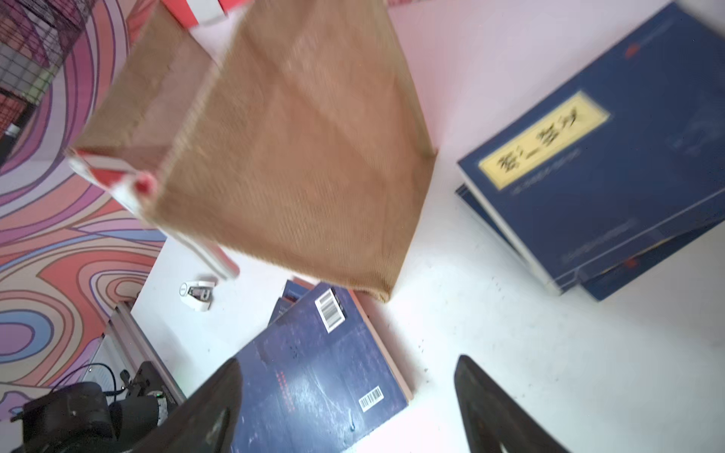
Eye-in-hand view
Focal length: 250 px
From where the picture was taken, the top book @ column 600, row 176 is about 198 mm away.
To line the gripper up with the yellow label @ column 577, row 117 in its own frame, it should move 192 mm right and 69 mm up.
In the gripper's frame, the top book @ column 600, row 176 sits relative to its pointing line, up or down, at 32 mm up.
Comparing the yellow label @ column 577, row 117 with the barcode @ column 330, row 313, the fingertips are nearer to the barcode.
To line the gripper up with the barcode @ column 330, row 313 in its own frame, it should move 25 mm left and 134 mm down.
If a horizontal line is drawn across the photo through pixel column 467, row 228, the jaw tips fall below it.
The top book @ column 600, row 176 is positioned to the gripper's right.
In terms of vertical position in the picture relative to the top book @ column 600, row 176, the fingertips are further down.
